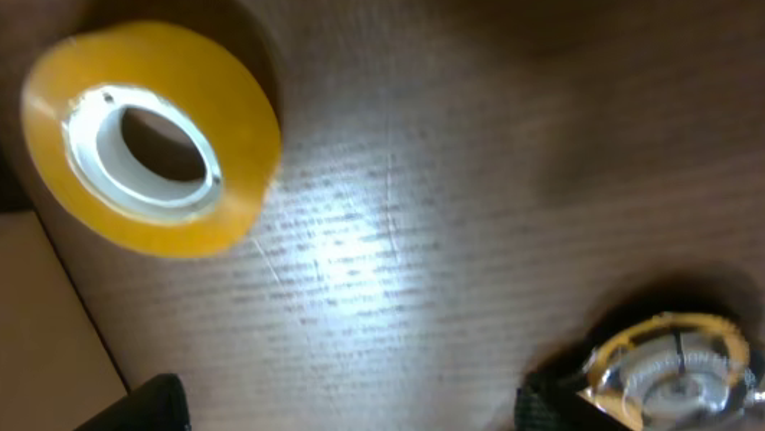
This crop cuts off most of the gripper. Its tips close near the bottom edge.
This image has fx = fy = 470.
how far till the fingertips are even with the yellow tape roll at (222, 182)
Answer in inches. Roughly 1.3 in ahead of the tips.
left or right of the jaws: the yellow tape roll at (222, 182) Left, that's it.
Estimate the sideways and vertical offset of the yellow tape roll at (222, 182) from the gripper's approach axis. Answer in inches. You'd move 1.2 in to the left and 1.5 in up.
